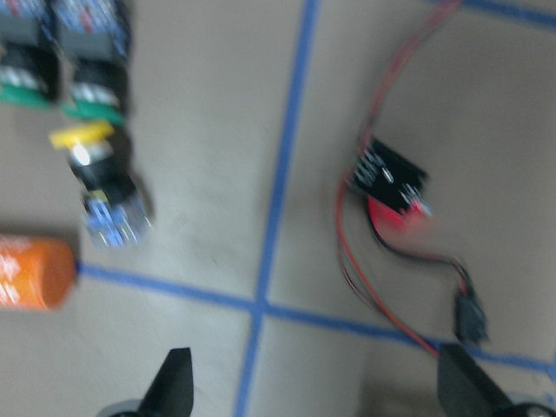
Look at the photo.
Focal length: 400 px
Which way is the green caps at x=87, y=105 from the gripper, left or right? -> left
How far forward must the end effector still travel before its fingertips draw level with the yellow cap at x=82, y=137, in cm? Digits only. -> 12.9
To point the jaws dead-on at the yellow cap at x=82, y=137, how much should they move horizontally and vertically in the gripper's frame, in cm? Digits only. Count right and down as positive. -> [-15.0, -9.5]
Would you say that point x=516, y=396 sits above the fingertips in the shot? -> no
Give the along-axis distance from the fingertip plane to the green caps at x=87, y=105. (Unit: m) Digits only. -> 0.135
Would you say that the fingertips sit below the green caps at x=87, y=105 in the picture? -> yes
